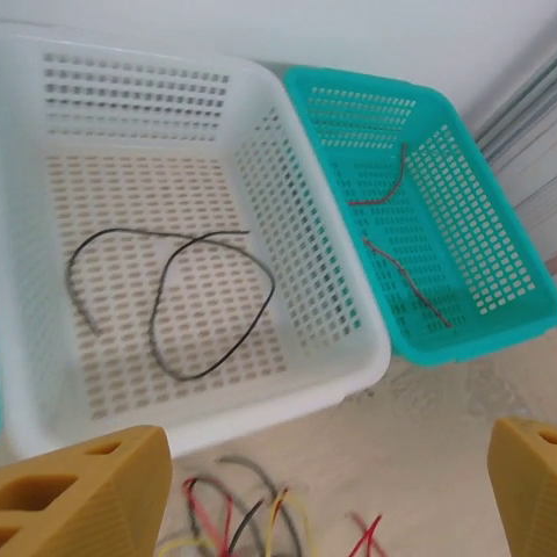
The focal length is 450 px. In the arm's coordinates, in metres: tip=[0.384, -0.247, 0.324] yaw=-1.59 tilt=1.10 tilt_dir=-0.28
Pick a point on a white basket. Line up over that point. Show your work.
White basket: pixel (303, 232)
Going straight down, the gripper lands at: (128, 532)
Gap right in the image ~ 0.092 m
Gap up in the image ~ 0.252 m
Image right, in the arm's axes = (cos(yaw), sin(yaw)) = (cos(-1.59), sin(-1.59)) = (-0.019, -1.000)
Image up, in the arm's axes = (-sin(yaw), cos(yaw)) = (1.000, -0.019)
Move = gap right * image right + gap up * image up = 0.092 * (-0.019, -1.000) + 0.252 * (1.000, -0.019) = (0.250, -0.097) m
Goal = tip + move = (0.384, -0.247) + (0.250, -0.097) = (0.634, -0.344) m
Distance to move = sqrt(0.250**2 + (-0.097)**2) = 0.268 m
Lined up before the move (within 0.02 m)? 0.268 >= 0.02, so no
